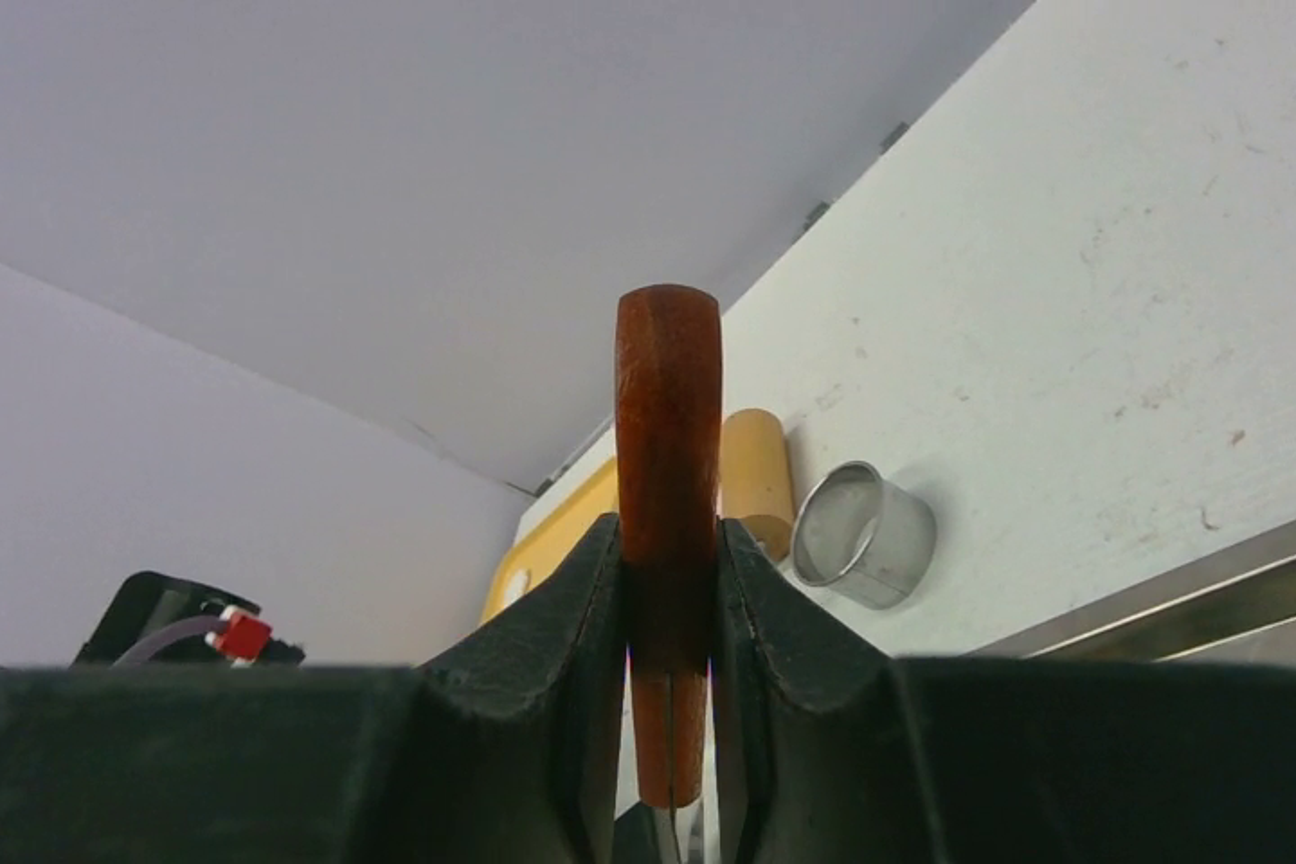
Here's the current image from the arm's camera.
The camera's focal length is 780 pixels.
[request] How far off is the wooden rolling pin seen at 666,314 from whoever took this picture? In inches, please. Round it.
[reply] 4 inches
